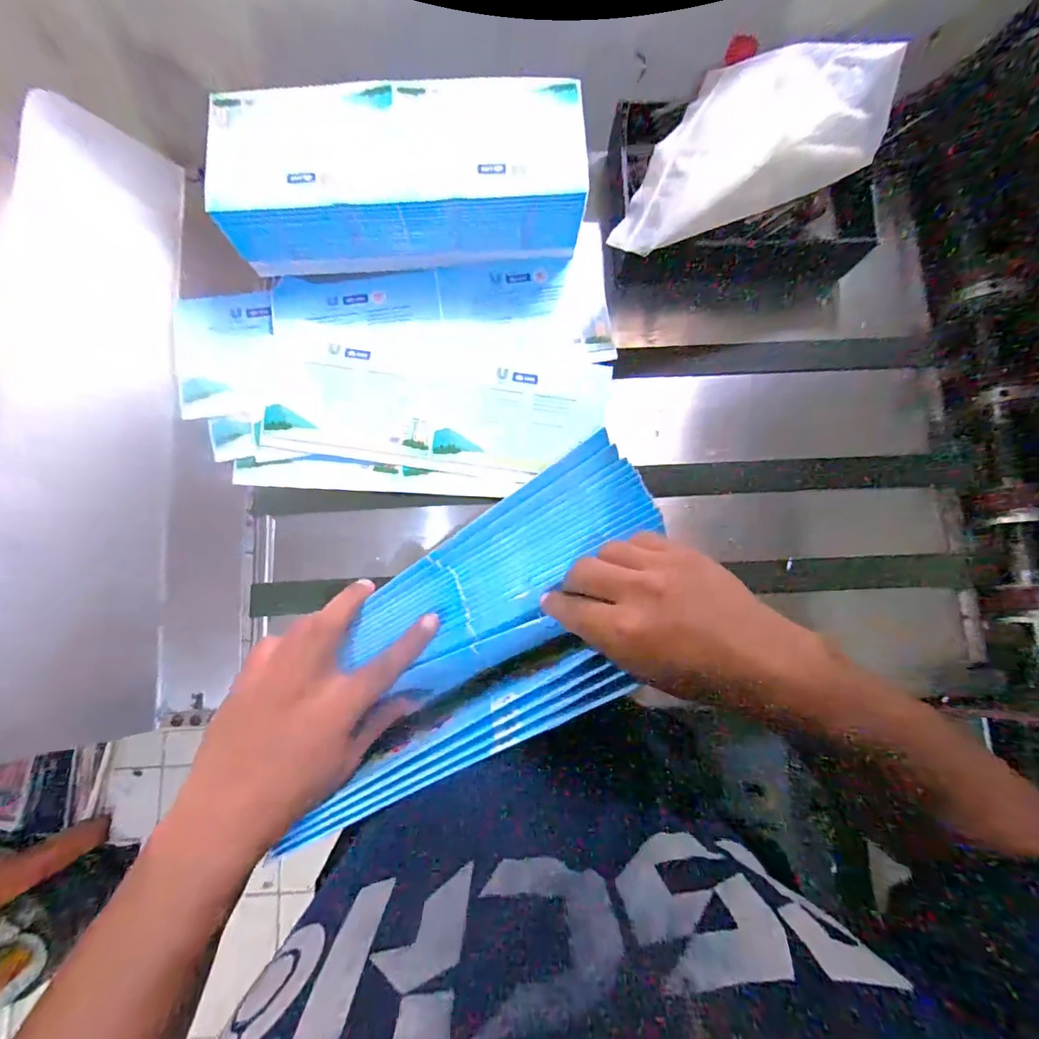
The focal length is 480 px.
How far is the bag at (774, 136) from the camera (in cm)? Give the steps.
Endpoints: (608, 245), (906, 44)
True size ~ 28.9 cm
Size in the image = sqrt((906 - 608)**2 + (245 - 44)**2) = 359 px
Distance from the camera = focal length * true size / size in the image = 480 * 28.9 / 359 = 38.6 cm
